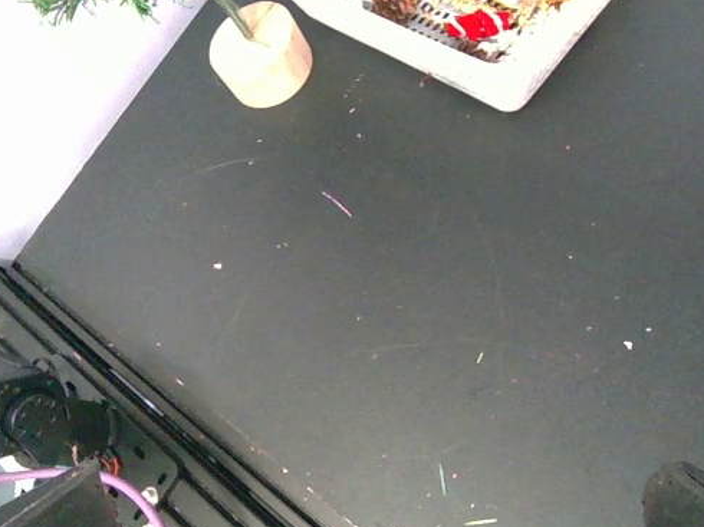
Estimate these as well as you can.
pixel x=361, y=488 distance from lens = 42.5 centimeters
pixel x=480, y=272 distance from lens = 45.8 centimeters
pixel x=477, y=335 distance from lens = 44.0 centimeters
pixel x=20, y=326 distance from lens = 60.1 centimeters
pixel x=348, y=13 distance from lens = 50.2 centimeters
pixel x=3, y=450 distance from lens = 40.4 centimeters
